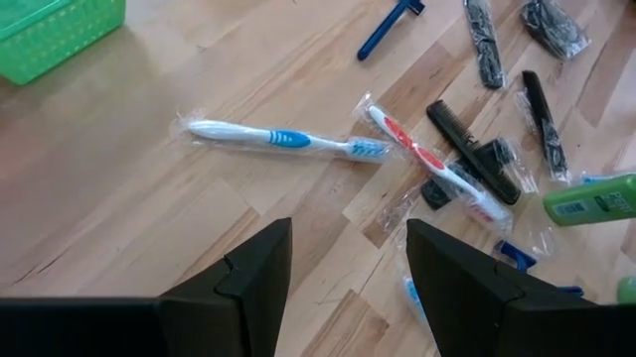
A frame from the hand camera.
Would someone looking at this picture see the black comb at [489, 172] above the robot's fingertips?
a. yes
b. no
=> a. yes
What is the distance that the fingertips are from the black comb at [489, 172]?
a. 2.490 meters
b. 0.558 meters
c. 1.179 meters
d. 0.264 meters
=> d. 0.264 meters
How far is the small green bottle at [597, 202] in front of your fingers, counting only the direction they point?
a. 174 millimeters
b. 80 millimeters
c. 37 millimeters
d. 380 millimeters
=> a. 174 millimeters
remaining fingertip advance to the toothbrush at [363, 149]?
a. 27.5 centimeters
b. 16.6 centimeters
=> b. 16.6 centimeters
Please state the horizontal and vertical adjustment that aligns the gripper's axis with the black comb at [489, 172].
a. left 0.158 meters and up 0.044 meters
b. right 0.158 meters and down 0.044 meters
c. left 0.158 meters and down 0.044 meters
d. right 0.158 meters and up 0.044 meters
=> b. right 0.158 meters and down 0.044 meters
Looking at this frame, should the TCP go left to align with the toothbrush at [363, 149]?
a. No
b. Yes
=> a. No
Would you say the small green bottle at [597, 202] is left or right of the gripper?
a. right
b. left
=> a. right
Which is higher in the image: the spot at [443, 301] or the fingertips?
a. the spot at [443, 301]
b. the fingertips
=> b. the fingertips
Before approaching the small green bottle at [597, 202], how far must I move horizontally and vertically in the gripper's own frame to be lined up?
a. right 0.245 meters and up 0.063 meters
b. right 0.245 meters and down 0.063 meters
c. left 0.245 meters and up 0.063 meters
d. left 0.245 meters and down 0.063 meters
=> b. right 0.245 meters and down 0.063 meters
